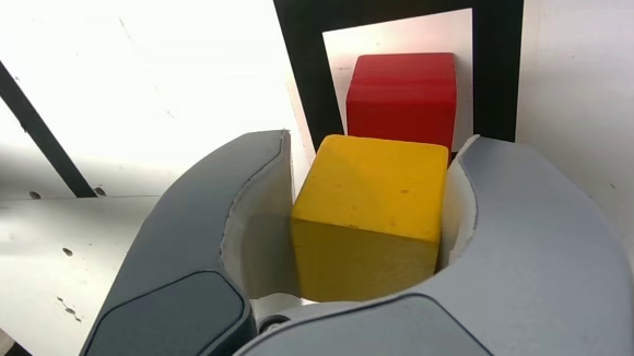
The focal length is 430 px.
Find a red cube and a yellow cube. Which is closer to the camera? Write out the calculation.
Red cube: at (401, 94), depth ≈ 15.9 cm
Yellow cube: at (395, 198), depth ≈ 10.5 cm
Comparison: 10.5 < 15.9
Closer to the camera: yellow cube
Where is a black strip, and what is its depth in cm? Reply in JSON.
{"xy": [39, 135], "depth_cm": 27.7}
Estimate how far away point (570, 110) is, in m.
0.18
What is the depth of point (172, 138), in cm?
25.0
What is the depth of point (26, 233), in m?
0.36
